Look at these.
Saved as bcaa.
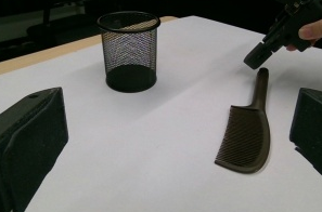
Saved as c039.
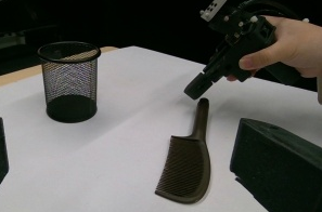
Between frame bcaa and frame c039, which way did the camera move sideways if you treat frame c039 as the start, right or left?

Left

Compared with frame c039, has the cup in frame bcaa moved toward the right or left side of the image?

Right

